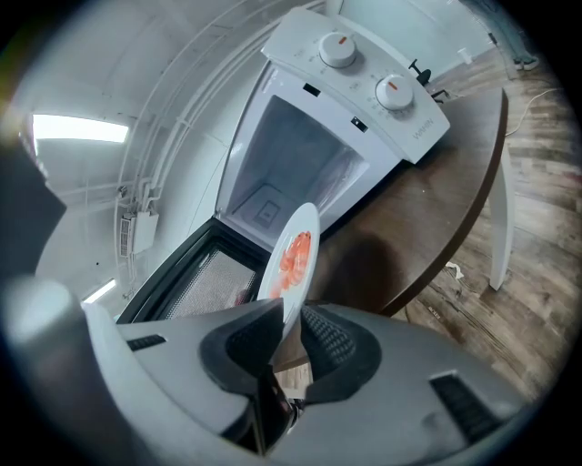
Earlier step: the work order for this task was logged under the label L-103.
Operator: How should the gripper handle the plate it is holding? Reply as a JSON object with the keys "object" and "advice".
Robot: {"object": "plate", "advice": "Keep a firm grip on the rim and hold it level, moving slowly so the food does not slide off."}
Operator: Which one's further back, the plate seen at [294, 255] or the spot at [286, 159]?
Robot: spot at [286, 159]
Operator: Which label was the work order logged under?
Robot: The work order was logged under the label L-103.
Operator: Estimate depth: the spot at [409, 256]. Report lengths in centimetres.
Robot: 10.6
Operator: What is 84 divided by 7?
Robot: 84 divided by 7 is 12.
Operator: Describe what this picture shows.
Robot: A gripper holds a white plate of reddish-orange food in front of an open white microwave on a dark brown table in a room with a wood-look floor.
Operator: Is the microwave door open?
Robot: Yes, it's open.
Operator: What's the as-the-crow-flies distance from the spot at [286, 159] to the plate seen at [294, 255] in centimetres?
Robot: 38.6
